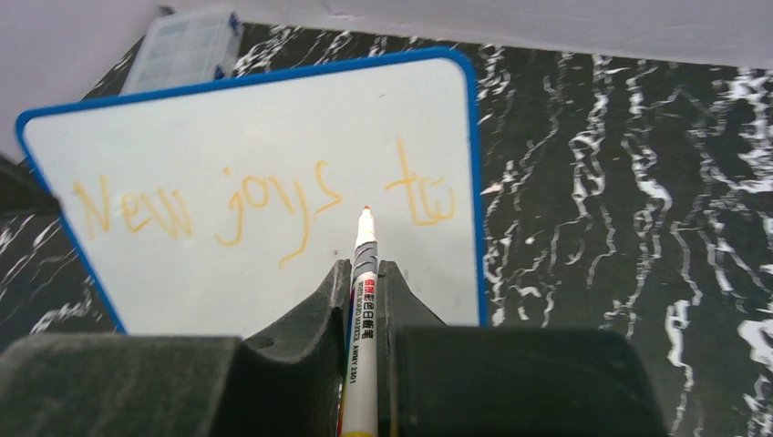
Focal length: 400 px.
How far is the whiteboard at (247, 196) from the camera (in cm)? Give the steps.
True span ≈ 29.1 cm
Opposite edges: (61, 205), (479, 185)
Apparent span = sqrt((479 - 61)^2 + (205 - 185)^2) = 418 px
Depth = focal length * true span / apparent span = 400 * 29.1 / 418 = 27.8 cm
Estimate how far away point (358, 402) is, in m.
0.08
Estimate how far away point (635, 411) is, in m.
0.03
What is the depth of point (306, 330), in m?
0.08
